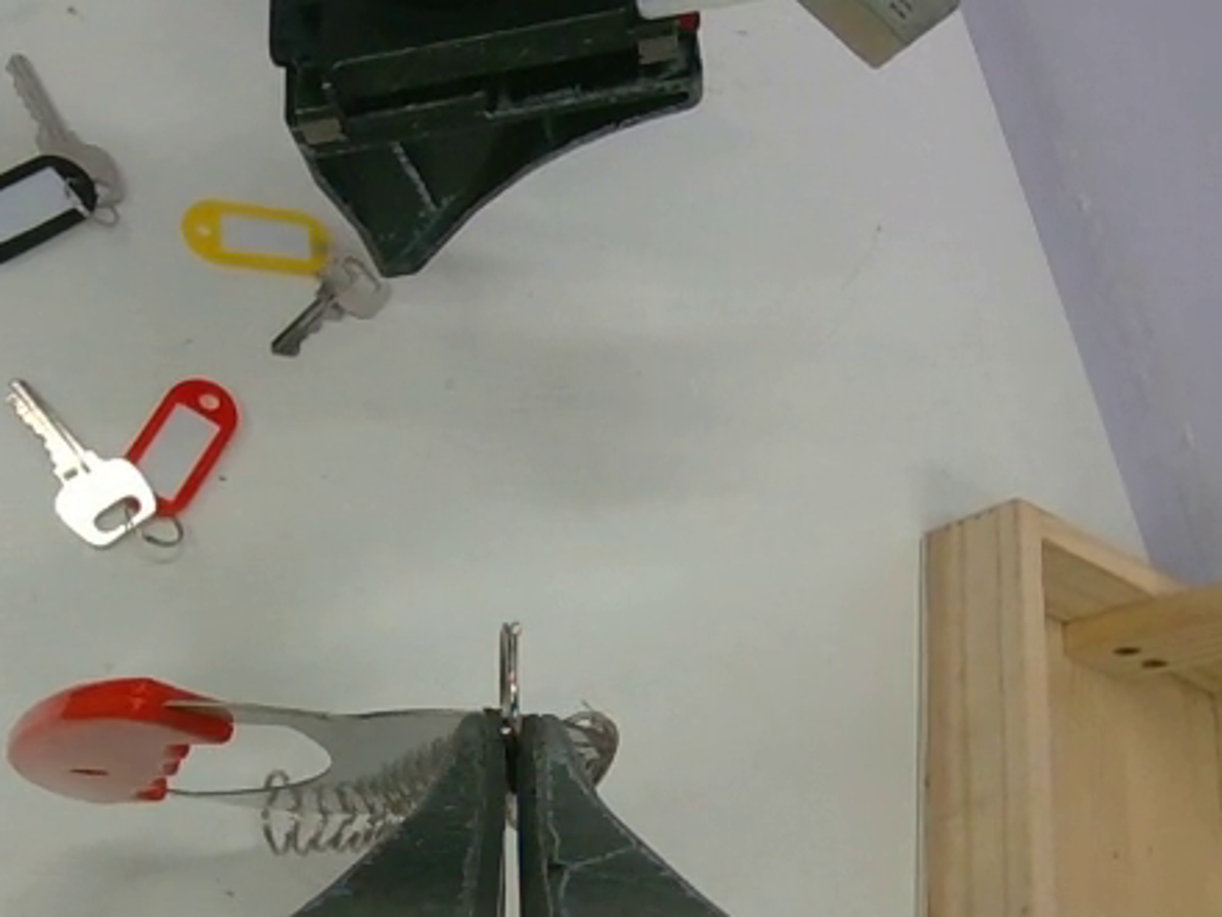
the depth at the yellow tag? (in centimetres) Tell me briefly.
It's about 34.6 cm away.

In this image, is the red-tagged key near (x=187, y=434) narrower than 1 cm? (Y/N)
N

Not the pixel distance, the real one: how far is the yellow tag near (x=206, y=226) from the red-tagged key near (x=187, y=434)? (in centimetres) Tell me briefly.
Roughly 7.5 cm.

